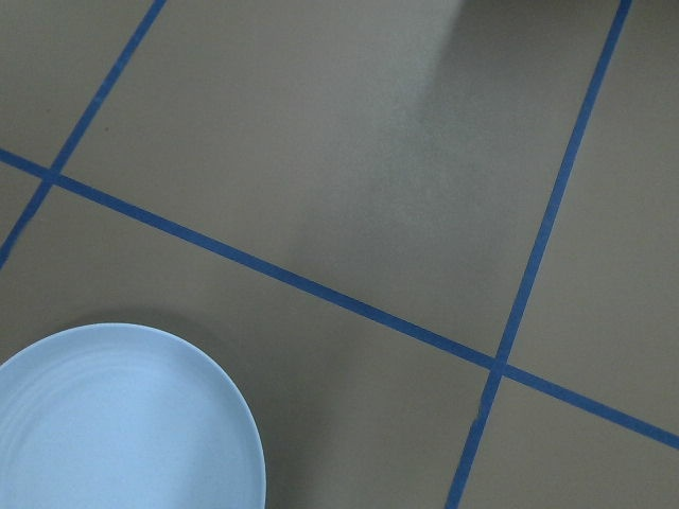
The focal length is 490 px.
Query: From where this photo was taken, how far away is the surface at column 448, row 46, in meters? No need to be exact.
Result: Somewhere near 0.46 m.
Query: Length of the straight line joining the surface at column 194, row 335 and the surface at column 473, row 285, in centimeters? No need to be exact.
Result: approx 23 cm
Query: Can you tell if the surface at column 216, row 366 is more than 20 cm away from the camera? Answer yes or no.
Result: Yes.
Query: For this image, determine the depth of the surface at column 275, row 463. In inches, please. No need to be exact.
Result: The surface at column 275, row 463 sits about 15 in away.
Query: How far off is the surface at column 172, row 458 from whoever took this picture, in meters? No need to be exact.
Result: 0.37 m from the camera.
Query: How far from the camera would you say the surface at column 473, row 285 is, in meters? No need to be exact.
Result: That's 0.41 m.
